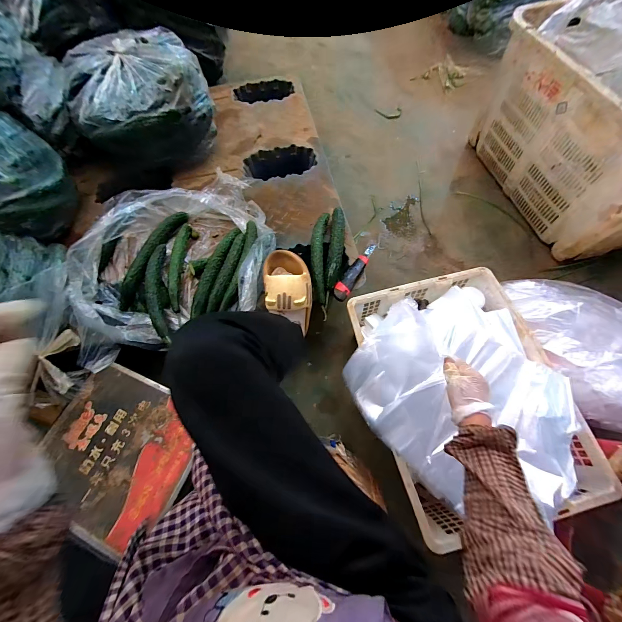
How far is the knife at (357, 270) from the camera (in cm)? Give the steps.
Edges: (373, 244), (338, 300)
Physical span across the view: about 16.9 cm
Apparent span = sqrt((373 - 338)^2 + (300 - 244)^2) = 66 px
Focal length: about 270 px
Distance from the camera = focal length * physical span / apparent span = 270 * 16.9 / 66 = 69.1 cm
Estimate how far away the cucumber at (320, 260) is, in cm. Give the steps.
Edges: (328, 213), (324, 319)
Physical span across the view: about 27.7 cm
Apparent span = sqrt((328 - 324)^2 + (319 - 213)^2) = 106 px
Distance from the camera = focal length * physical span / apparent span = 270 * 27.7 / 106 = 70.6 cm
